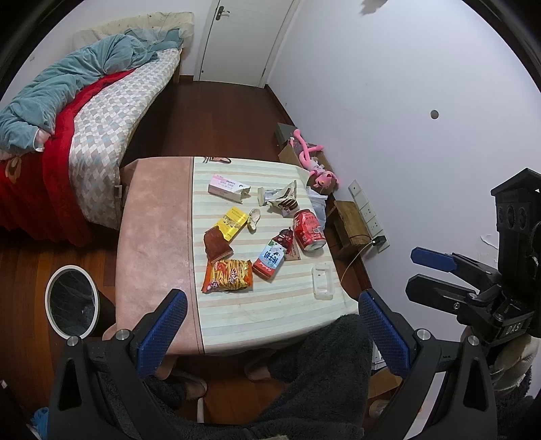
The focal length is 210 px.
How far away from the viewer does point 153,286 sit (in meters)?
0.389

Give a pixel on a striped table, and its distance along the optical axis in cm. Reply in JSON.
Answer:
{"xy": [271, 311], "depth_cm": 45.1}

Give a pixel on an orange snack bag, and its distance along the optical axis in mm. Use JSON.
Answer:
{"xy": [227, 275], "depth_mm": 443}

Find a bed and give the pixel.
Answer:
(85, 112)

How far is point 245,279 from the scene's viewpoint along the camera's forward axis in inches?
17.79

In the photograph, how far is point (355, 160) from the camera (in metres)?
1.130

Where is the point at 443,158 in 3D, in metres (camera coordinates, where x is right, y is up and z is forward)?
(0.744, 0.310, 0.629)

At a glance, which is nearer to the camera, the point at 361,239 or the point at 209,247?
the point at 209,247

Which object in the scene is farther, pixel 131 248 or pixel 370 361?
pixel 131 248

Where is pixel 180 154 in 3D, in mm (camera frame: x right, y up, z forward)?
(-603, 493, 1204)

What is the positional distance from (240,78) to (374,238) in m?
2.443

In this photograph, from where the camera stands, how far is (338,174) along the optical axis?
4.187ft

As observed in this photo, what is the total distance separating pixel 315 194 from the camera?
1.140 meters

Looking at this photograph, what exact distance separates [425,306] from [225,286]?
917 millimetres

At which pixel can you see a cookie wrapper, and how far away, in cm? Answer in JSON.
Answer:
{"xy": [281, 200], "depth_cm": 58.1}

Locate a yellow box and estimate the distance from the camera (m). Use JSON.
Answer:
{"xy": [232, 222], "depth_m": 0.527}

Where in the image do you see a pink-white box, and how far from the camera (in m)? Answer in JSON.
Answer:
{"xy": [227, 187], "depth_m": 0.559}

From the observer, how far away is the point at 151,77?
850mm

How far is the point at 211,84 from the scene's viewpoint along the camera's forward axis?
1.967 meters

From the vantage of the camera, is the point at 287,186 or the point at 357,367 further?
the point at 287,186

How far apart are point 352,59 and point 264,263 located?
143.8 cm

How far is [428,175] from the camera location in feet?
2.348

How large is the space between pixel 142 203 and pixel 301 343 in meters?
0.570
